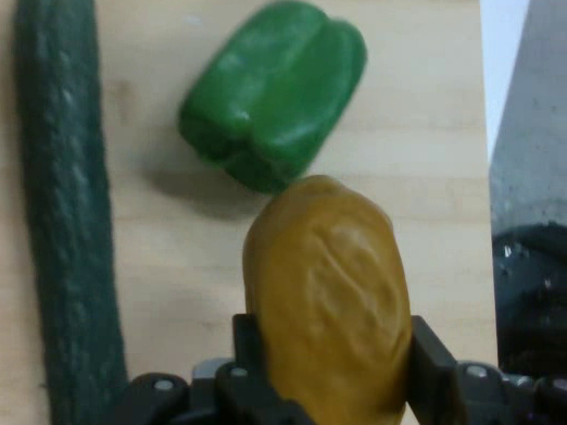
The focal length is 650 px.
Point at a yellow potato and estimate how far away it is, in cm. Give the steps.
Position in the image: (328, 298)
Edges: (261, 331), (408, 298)
Apparent span = √((408 − 261)² + (331 − 298)²) = 151 px
True span ≈ 3.9 cm
Depth = focal length × true span ÷ apparent span = 650 × 3.9 ÷ 151 = 16.8 cm
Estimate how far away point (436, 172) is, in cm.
33.8
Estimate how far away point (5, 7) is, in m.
0.332
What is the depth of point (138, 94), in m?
0.332
